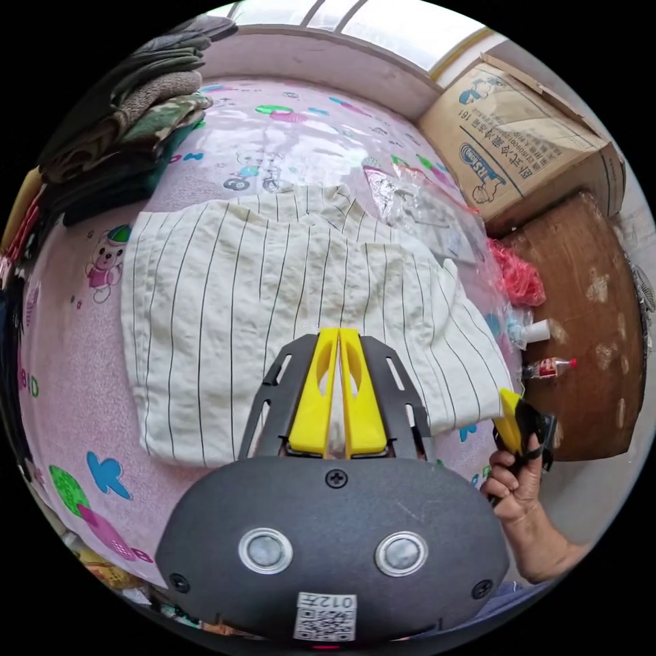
Which sits in front relative to the camera, the point at (193, 429) or the point at (436, 177)? point at (193, 429)
How far away does the point at (247, 294) sit from the point where this was shot? Give it in metres. 0.185
Less than 0.098 meters between the lens and the point at (281, 452)? Write 1 for yes and 0 for no. 1
